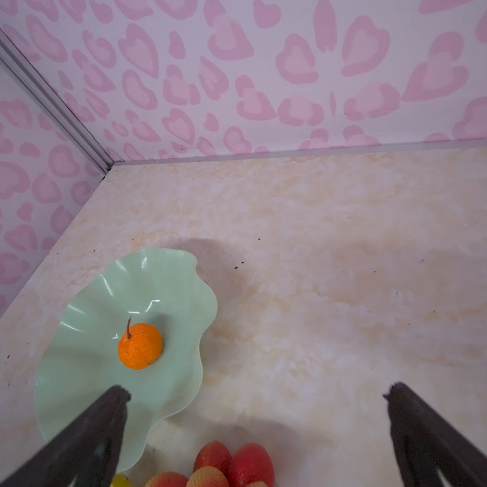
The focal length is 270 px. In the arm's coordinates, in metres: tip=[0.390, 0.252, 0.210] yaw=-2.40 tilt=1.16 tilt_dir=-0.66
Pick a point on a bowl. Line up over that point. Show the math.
Bowl: pixel (78, 358)
Where the gripper would land: (330, 441)
Gap right in the picture: about -0.293 m
Gap up in the picture: about 0.088 m
Picture right, in the arm's axes = (cos(yaw), sin(yaw)) = (cos(-2.40), sin(-2.40)) = (-0.737, -0.675)
Picture up, in the arm's axes = (-sin(yaw), cos(yaw)) = (0.675, -0.737)
Move = gap right * picture right + gap up * picture up = -0.293 * (-0.737, -0.675) + 0.088 * (0.675, -0.737) = (0.275, 0.133) m
Target = tip + move = (0.390, 0.252) + (0.275, 0.133) = (0.665, 0.385) m
Length of the move = sqrt(0.275^2 + 0.133^2) = 0.305 m
Lined up before moving (within 0.02 m)? 0.305 >= 0.02, so no
